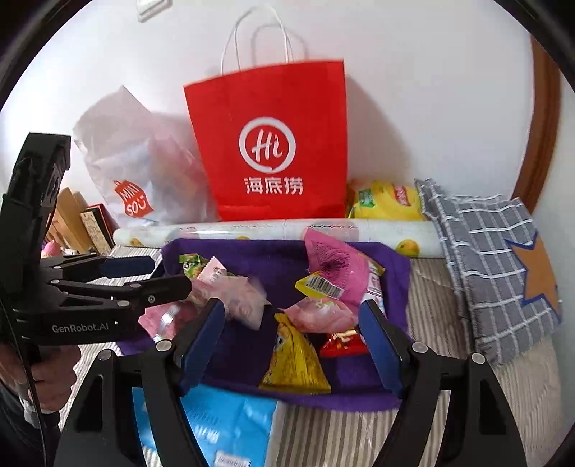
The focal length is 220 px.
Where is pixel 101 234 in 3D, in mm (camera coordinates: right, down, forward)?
(-700, -36, 589)

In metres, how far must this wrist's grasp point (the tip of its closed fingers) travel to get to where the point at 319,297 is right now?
0.086

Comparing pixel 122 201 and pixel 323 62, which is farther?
pixel 122 201

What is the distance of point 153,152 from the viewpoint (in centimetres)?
29.5

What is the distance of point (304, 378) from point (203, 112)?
35.2cm

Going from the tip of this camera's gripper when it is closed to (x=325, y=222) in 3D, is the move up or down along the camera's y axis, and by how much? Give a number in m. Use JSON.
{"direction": "up", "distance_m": 0.068}

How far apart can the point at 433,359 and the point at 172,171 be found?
414 millimetres

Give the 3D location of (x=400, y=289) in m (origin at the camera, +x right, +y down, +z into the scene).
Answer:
(0.130, 0.054, 0.239)

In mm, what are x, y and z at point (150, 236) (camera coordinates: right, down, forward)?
(-270, -15, 358)

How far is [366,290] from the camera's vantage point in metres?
0.208

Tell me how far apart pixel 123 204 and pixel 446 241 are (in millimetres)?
591

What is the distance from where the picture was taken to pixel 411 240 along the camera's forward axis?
29.0 centimetres

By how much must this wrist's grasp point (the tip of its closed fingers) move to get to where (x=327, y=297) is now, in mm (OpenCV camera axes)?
(34, 15, 80)

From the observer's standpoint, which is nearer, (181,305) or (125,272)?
(125,272)

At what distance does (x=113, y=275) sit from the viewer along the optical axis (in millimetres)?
153

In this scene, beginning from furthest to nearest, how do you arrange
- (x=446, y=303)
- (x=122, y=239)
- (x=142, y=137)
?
(x=122, y=239), (x=142, y=137), (x=446, y=303)

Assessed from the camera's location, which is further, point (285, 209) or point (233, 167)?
point (285, 209)

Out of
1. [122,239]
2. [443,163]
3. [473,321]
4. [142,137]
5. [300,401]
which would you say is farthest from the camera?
[122,239]

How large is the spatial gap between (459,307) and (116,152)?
0.559m

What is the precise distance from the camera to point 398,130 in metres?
0.327

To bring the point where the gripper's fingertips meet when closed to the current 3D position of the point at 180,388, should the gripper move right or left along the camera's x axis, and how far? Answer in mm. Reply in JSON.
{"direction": "left", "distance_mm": 39}

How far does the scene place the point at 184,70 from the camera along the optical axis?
28.2cm

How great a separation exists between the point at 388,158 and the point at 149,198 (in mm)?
448

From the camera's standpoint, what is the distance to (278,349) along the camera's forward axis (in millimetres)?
176

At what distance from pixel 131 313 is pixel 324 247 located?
19.6 centimetres

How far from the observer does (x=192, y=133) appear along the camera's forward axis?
0.378m

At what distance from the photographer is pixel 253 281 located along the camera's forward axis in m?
0.286
